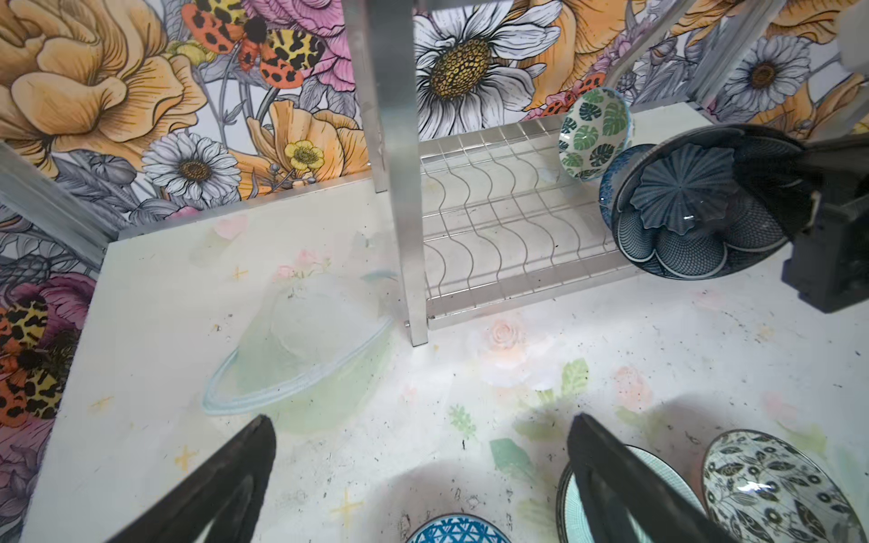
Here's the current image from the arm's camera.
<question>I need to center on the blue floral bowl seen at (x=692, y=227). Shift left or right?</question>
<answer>right</answer>
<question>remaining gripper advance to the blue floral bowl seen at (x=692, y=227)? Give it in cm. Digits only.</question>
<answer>17.2</answer>
